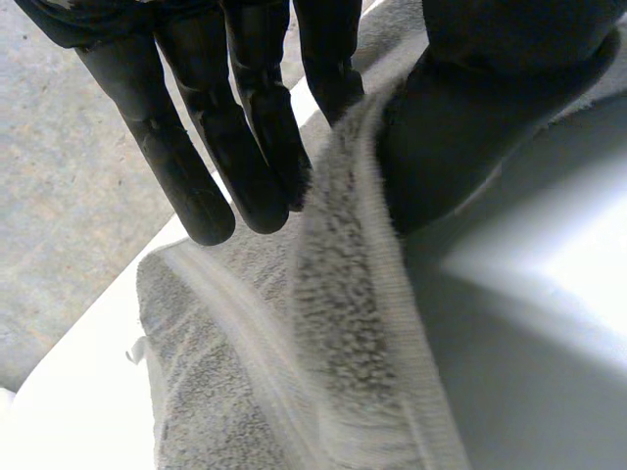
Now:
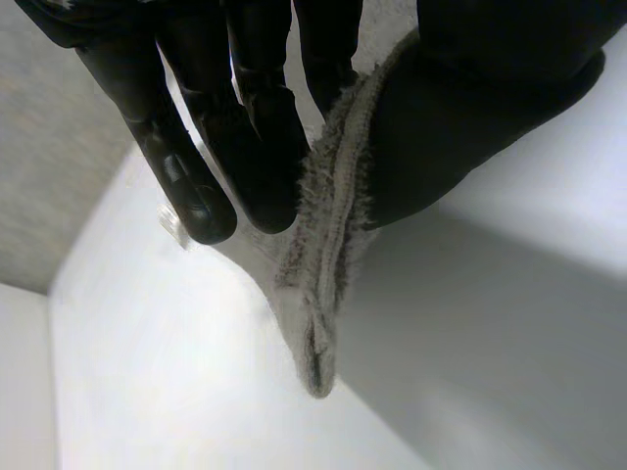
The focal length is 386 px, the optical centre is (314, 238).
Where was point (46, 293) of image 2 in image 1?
[16, 391]
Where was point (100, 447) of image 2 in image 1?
out of view
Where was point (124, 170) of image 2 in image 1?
[132, 269]
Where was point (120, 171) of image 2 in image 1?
[128, 269]
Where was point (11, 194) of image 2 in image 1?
[11, 279]
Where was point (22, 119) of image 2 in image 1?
[43, 208]
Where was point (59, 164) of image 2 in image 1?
[68, 254]
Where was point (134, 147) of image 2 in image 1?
[149, 246]
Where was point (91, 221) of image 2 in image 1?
[85, 317]
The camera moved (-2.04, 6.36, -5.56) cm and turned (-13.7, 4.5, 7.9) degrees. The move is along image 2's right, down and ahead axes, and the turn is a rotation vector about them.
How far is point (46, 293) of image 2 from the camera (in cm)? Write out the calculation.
Same point in image 1: (16, 391)
Lens distortion: small
Without the rotation = (16, 391) rotated by (13.7, -4.5, -7.9) degrees = (8, 338)
Shift in y = 338 - 293 = 45 px
Pixels from centre = 338 - 238 = 100 px
Depth = (focal length * move down - pixels from centre * move ahead) / shift = (386 * 6.36 - 100 * (-5.56)) / 45 = (2454.96 - (-556)) / 45 = 3010.96 / 45 = 66.9 cm
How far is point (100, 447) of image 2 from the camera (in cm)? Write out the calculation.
Same point in image 1: out of view, so can't triangulate
Depth ~ 33.5 cm
